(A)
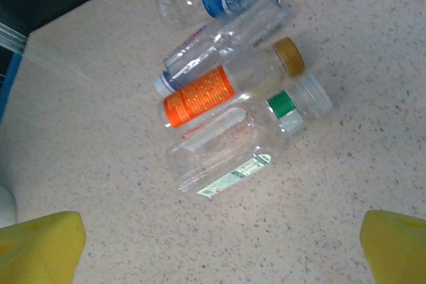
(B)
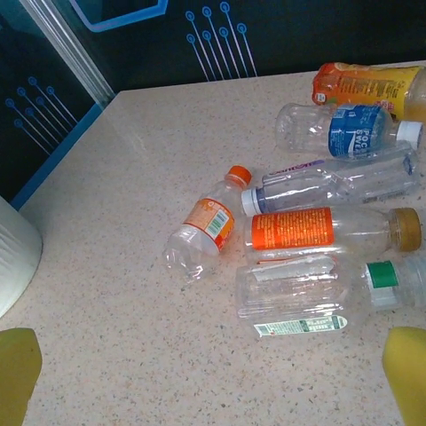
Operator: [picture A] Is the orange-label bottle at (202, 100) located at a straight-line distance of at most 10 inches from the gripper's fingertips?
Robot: yes
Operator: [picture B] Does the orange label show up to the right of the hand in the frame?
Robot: yes
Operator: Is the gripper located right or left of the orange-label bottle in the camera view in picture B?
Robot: left
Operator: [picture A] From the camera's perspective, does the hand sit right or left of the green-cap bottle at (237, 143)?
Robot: left
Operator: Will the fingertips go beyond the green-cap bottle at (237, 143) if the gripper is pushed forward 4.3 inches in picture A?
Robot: no
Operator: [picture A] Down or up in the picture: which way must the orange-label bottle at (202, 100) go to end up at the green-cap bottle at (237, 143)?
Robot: down
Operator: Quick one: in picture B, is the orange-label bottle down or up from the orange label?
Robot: up
